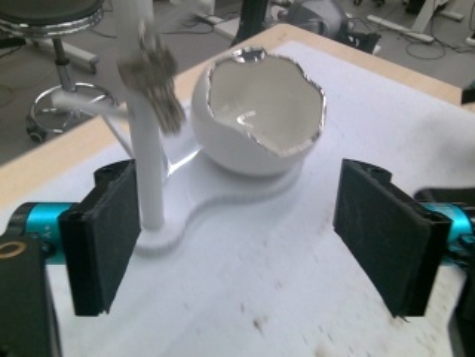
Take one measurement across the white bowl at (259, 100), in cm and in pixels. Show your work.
Physical size ≈ 13.1 cm
Edges: (235, 171), (278, 56)
Size in pixels = √((278 − 235)² + (171 − 56)²) = 123 px
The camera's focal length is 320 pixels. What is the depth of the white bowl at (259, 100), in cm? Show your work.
Distance from the camera = focal length × physical size / size in pixels = 320 × 13.1 / 123 = 34.1 cm
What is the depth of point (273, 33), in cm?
66.9
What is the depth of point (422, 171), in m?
0.395
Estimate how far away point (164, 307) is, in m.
0.258
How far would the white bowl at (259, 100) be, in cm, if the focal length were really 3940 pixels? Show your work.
Distance from the camera = focal length × physical size / size in pixels = 3940 × 13.1 / 123 = 419.6 cm
